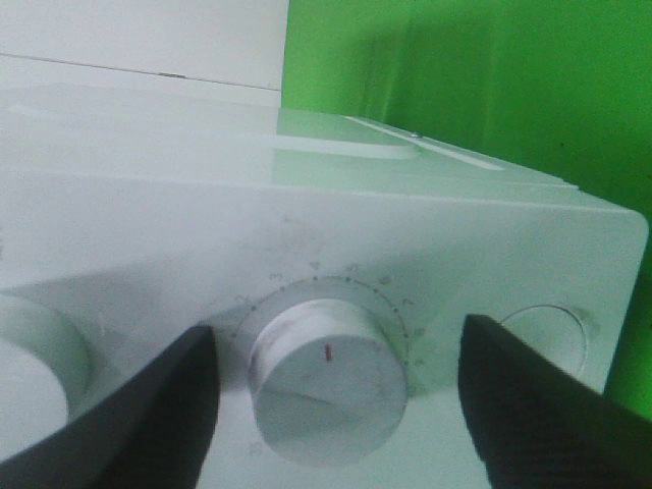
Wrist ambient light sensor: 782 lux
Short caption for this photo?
Knobs on a white appliance
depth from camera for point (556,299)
In camera coordinates, point (556,299) has a depth of 14.3 cm.
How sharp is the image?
It is somewhat soft and grainy, with fine markings hard to read.
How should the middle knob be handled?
Grip its sides and turn gently
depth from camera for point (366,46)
Measured from the camera, point (366,46) is 43.6 cm away.
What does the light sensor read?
782 lux
